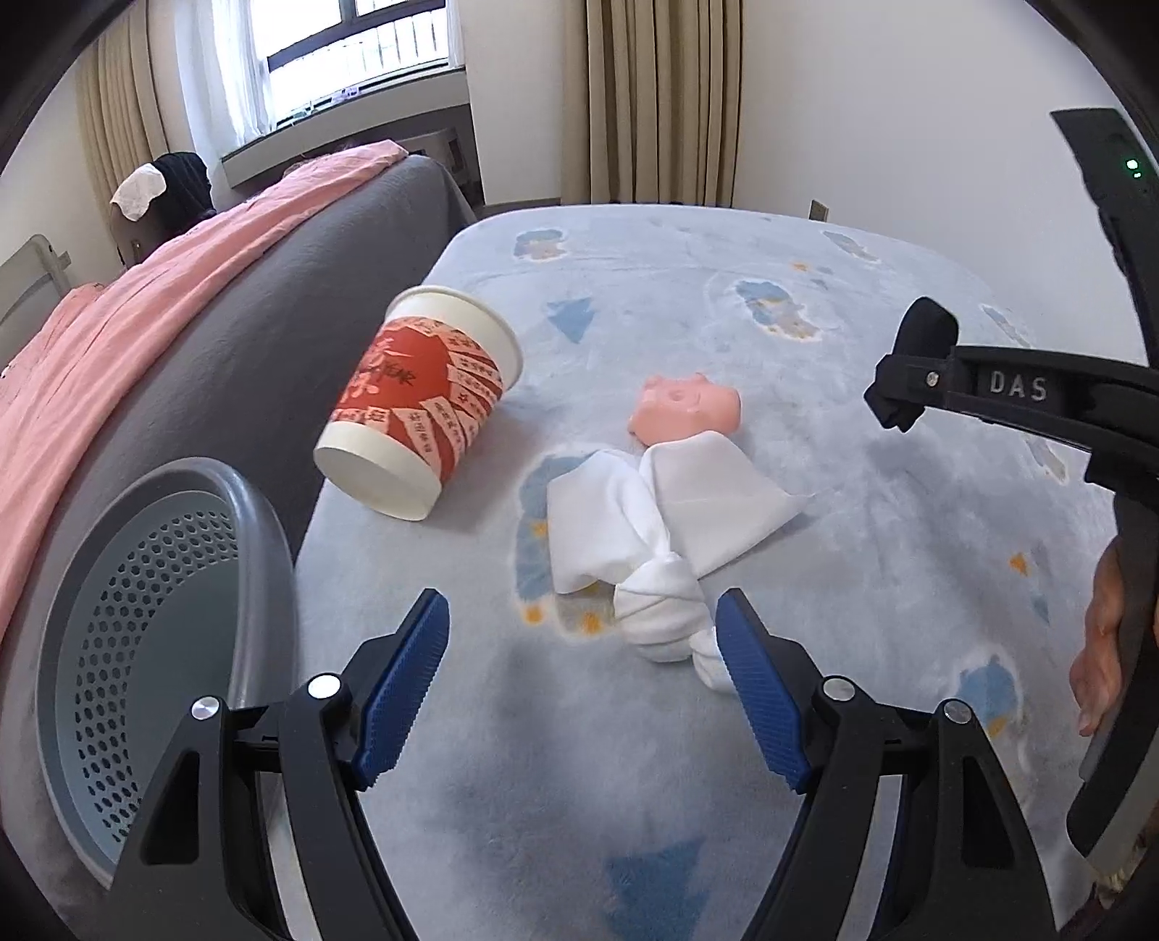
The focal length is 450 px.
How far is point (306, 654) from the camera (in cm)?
14.3
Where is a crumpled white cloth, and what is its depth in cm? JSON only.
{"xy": [651, 521], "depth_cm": 14.2}
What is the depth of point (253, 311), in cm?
36.4
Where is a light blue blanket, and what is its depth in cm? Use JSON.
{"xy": [797, 304], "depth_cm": 28.4}
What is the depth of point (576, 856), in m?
0.102
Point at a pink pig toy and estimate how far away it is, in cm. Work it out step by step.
Position in the image: (684, 408)
Opposite edges: (633, 412), (740, 406)
Span in pixels = √((740 − 633)² + (412 − 406)²) = 107 px
True span ≈ 4.6 cm
Depth = focal length × true span / span in pixels = 450 × 4.6 / 107 = 19.3 cm
